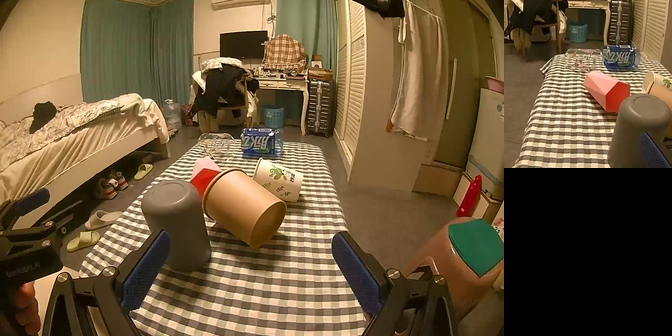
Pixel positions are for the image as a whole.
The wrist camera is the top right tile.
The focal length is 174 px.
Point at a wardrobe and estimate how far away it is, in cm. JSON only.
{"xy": [656, 2], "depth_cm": 146.5}
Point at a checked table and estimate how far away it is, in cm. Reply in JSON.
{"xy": [574, 143], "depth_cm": 26.4}
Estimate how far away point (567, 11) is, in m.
2.65
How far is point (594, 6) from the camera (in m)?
2.19
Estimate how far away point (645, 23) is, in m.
1.86
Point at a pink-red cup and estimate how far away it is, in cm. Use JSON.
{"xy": [607, 91], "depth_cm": 31.0}
